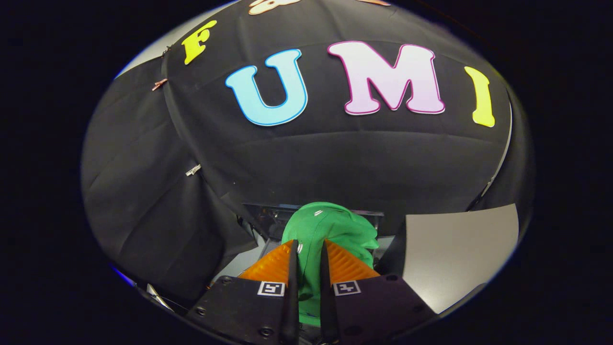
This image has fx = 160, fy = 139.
> Camera-to-green garment located at <330, 230> range?
138 millimeters
> Distance from the spot at <312, 71> to the green garment located at <330, 230>?
505 millimeters
> camera to the spot at <282, 118> distance pls
527 millimeters
> Now find how far the spot at <282, 118> is from the spot at <421, 171>.
592 millimeters
> Please report the distance between the lens and the spot at <200, 271>.
762 millimeters
> Please determine whether the spot at <421, 171> is closer to the camera than the spot at <312, 71>. Write 1 for yes and 0 for no.
0
